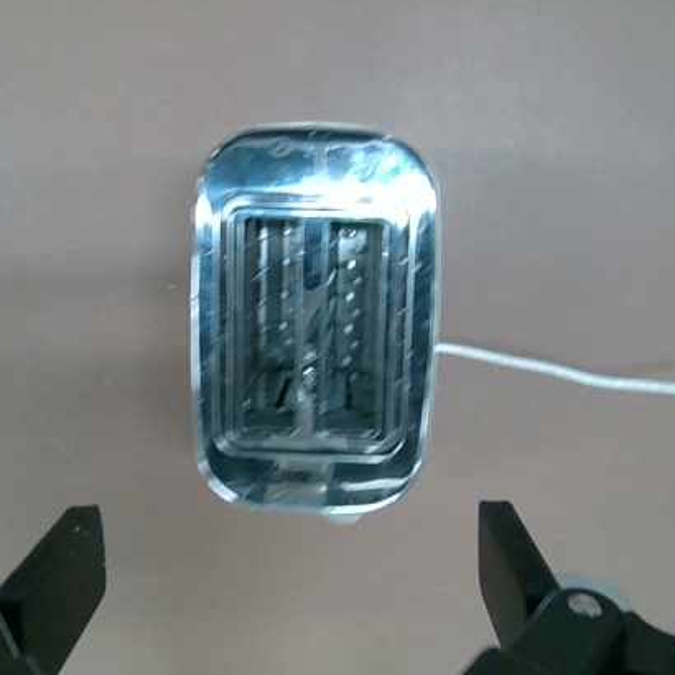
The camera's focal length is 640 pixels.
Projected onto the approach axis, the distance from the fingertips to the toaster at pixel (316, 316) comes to 0.242 meters.
